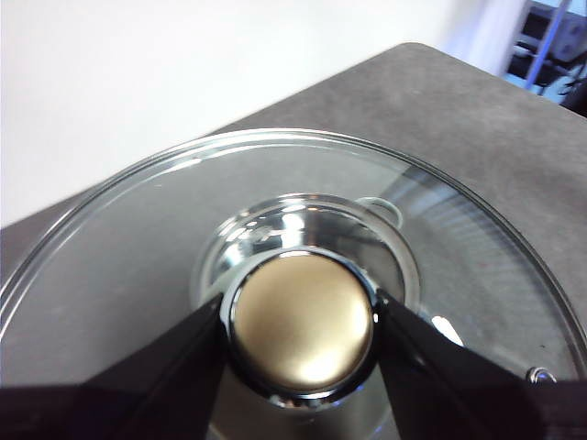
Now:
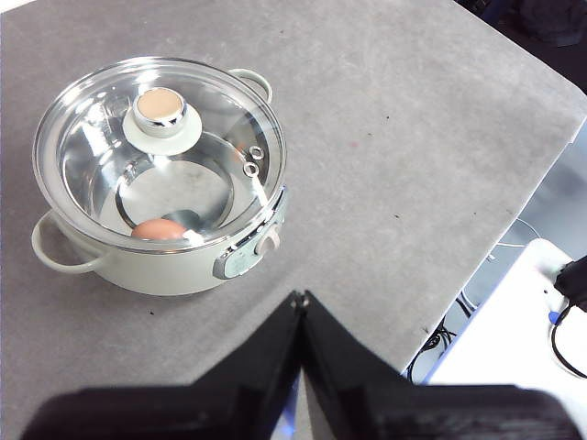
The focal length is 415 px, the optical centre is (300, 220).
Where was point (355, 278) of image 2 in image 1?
hidden
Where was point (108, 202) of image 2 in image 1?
hidden
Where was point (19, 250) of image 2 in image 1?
hidden
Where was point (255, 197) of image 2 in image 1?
hidden
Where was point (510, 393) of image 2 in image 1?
on the gripper
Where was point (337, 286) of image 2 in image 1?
hidden
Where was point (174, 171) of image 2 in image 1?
hidden
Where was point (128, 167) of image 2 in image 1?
hidden
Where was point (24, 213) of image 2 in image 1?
hidden
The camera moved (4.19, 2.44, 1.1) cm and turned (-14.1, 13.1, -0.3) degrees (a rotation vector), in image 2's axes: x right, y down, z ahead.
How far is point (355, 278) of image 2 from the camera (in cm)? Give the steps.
In image 1: hidden, so can't triangulate
Estimated depth ≈ 53.9 cm
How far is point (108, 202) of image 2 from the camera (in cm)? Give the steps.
In image 1: hidden, so can't triangulate
Estimated depth ≈ 47.6 cm
